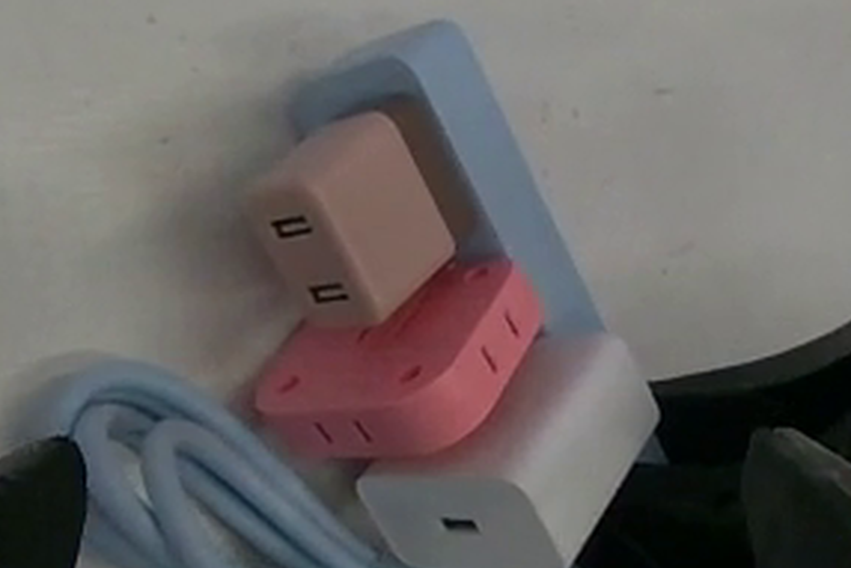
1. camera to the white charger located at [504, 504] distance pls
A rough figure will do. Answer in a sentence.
The camera sees the white charger located at [504, 504] at a depth of 261 mm.
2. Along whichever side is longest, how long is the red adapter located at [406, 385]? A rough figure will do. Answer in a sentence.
The estimate for the length of the red adapter located at [406, 385] is 71 mm.
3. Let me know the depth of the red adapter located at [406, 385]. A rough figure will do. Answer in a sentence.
The camera depth at the red adapter located at [406, 385] is 262 mm.
